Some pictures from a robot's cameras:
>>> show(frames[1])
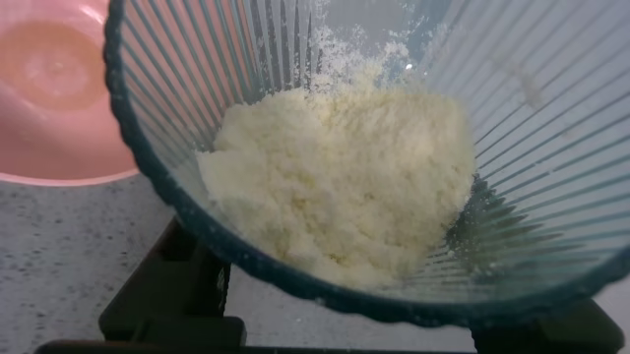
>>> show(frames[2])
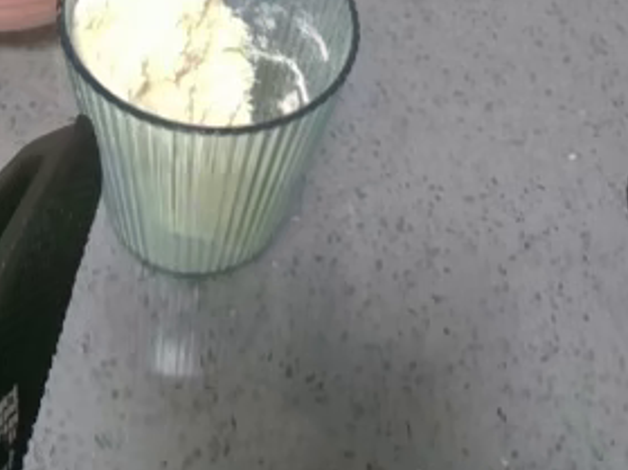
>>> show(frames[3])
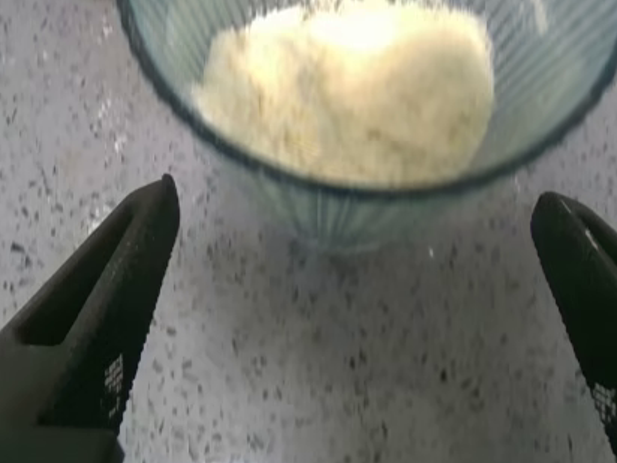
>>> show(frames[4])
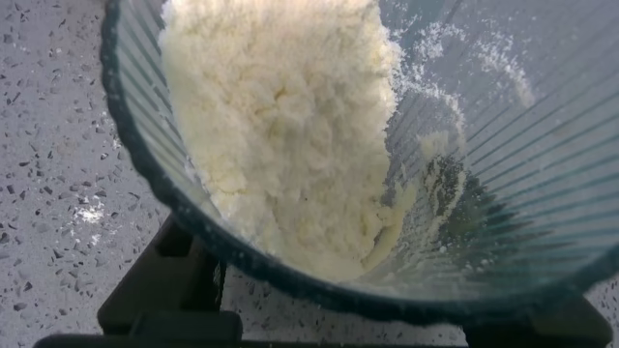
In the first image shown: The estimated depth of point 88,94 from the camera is 19.6 cm.
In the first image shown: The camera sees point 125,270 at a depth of 21.5 cm.
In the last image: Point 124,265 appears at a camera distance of 12.8 cm.
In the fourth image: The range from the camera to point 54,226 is 12.4 cm.
